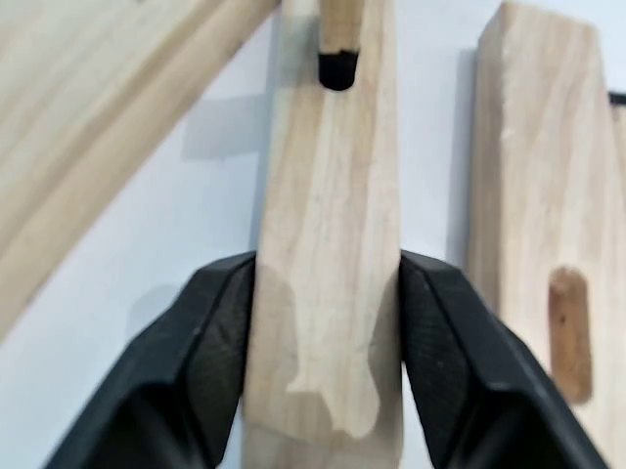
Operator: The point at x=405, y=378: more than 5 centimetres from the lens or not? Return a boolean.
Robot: True
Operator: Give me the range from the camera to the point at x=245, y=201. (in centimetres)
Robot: 11.0 centimetres
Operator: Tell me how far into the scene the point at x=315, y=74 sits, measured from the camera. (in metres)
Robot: 0.103 metres
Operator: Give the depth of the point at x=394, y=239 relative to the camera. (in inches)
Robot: 3.5 inches
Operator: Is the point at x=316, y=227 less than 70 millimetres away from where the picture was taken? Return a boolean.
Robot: False
